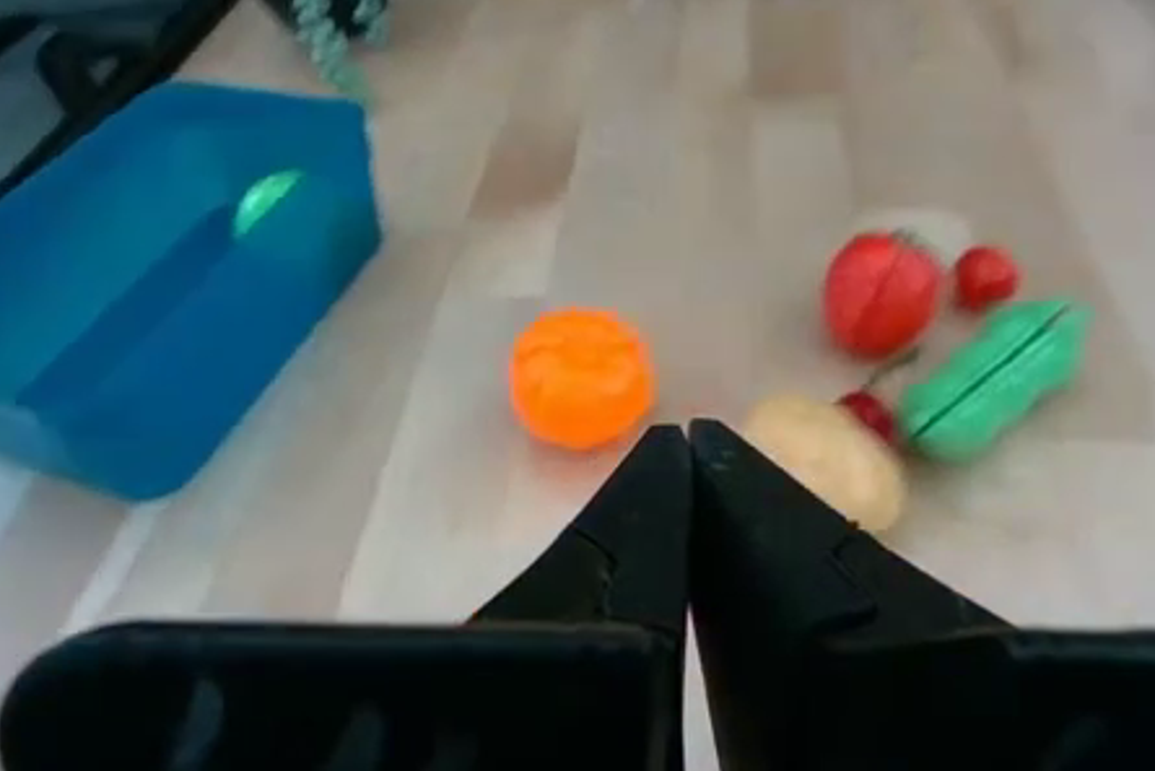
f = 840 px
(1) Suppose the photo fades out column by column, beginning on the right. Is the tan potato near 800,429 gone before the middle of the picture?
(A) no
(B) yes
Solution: (B)
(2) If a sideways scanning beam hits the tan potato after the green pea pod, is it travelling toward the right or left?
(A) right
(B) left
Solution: (B)
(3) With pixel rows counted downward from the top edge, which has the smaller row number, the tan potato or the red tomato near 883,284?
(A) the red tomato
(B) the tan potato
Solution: (A)
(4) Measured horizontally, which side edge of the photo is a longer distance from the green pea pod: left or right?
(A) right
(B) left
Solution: (B)
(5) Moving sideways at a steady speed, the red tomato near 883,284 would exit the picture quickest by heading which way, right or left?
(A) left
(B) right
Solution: (B)
